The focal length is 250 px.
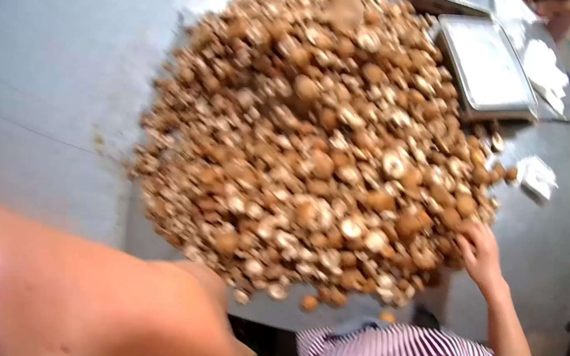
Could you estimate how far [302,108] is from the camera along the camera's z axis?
643 millimetres

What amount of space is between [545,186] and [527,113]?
0.755ft

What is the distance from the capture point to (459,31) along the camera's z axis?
0.513 meters

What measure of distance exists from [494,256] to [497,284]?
0.055m

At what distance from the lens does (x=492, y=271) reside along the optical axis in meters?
0.307

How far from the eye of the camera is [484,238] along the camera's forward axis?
0.343m

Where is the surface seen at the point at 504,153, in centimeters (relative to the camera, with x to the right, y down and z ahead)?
(62.6, -7.3, 51.8)

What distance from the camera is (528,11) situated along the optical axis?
0.473 metres

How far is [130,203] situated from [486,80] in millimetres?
1348

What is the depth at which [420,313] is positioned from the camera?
0.512 meters

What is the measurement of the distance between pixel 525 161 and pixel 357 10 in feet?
2.177

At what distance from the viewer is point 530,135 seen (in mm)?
486

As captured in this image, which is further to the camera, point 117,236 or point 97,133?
point 117,236

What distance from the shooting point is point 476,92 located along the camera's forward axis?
486 mm

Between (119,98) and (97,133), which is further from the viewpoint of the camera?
(119,98)

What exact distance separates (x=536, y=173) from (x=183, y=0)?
1.586 metres

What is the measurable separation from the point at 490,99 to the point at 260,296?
85.0cm

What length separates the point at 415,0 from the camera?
2.023 feet

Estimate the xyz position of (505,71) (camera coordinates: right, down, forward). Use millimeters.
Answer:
(608, -313, 457)

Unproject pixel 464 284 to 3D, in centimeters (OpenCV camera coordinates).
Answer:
(45.7, 28.6, 49.3)
